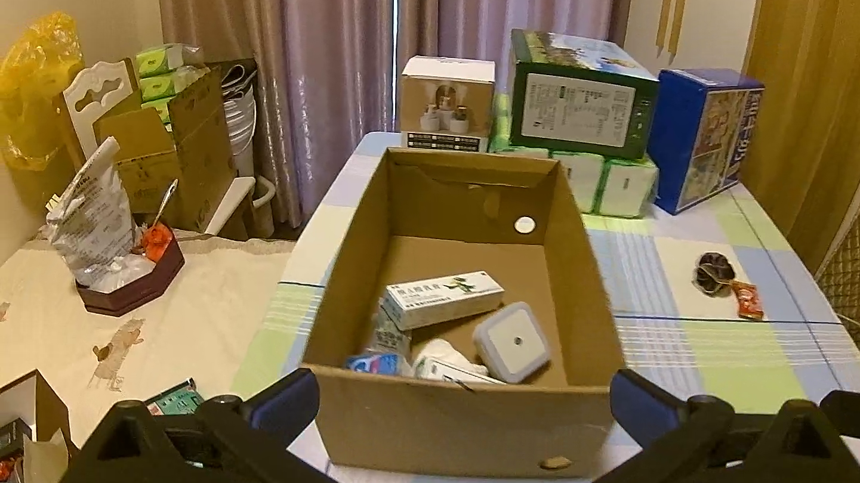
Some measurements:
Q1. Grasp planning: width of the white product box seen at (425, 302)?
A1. Probably around 0.048 meters.

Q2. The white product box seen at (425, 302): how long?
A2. Roughly 0.134 meters.

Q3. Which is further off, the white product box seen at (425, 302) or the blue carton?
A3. Farther: the blue carton

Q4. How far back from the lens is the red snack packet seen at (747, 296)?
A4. I'd estimate 0.532 meters.

